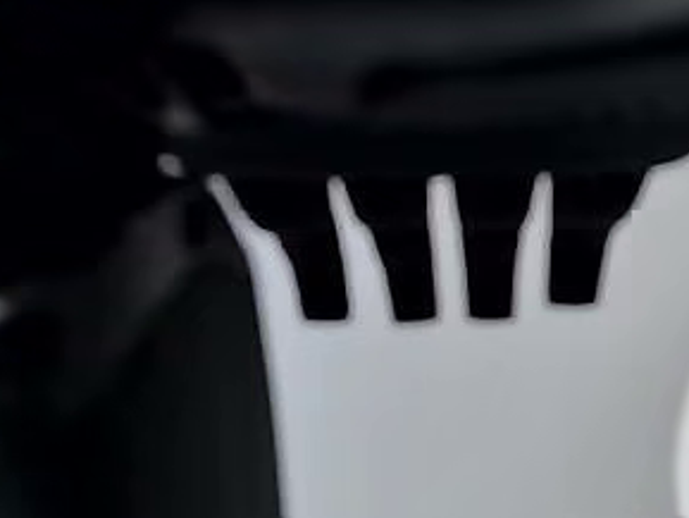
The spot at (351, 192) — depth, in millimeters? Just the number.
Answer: 119
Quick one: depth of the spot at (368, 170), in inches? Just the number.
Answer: 3.1
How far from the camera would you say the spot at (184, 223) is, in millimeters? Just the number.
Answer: 72
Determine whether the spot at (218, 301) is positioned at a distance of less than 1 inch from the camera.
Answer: Nope
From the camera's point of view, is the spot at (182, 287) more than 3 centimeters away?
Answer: Yep
